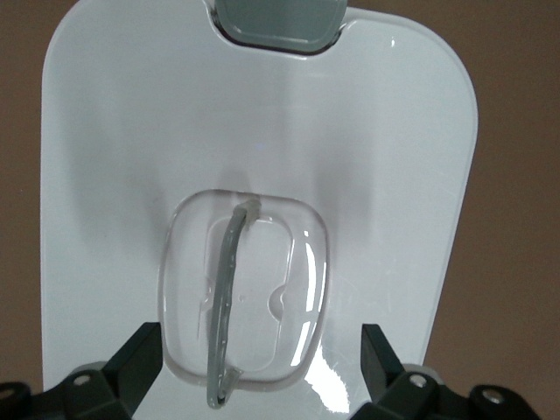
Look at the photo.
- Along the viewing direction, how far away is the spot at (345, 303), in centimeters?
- I'd estimate 20 cm.
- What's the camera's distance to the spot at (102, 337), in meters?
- Estimated at 0.20 m.
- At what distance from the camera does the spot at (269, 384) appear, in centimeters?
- Close to 22 cm.
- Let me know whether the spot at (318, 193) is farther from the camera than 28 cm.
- nope
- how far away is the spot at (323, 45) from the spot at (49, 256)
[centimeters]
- Approximately 19 cm.
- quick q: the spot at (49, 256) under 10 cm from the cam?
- nope
